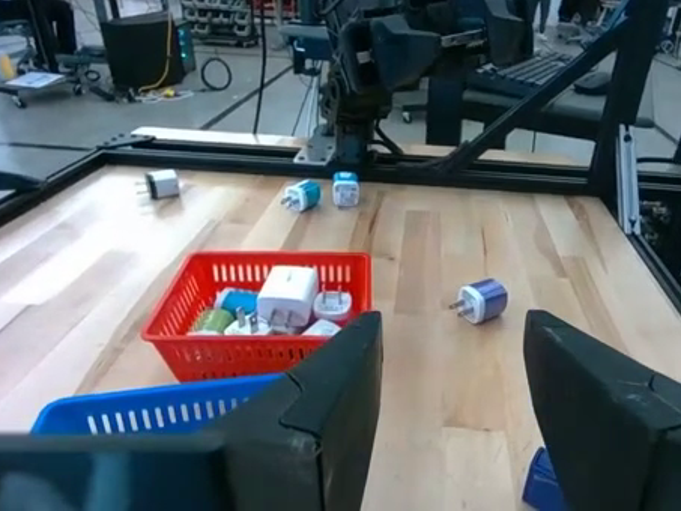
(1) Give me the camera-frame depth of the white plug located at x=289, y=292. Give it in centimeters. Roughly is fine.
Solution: 38 centimeters.
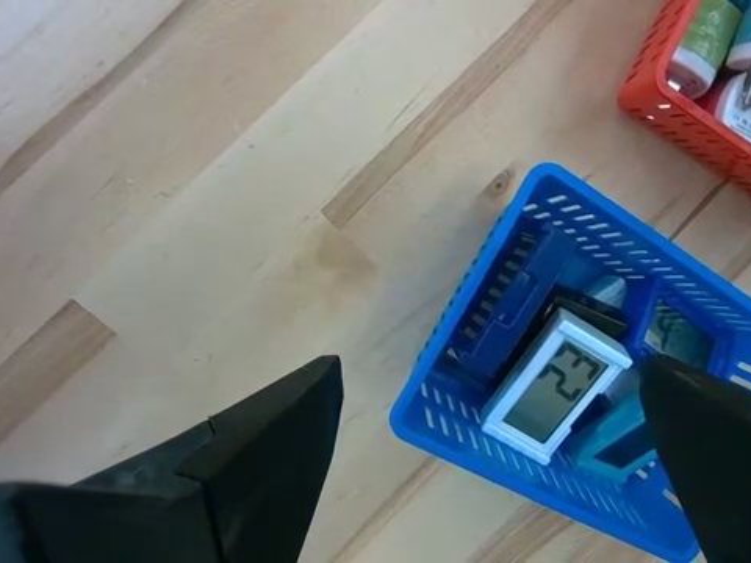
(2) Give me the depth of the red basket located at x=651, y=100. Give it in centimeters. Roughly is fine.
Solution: 21 centimeters.
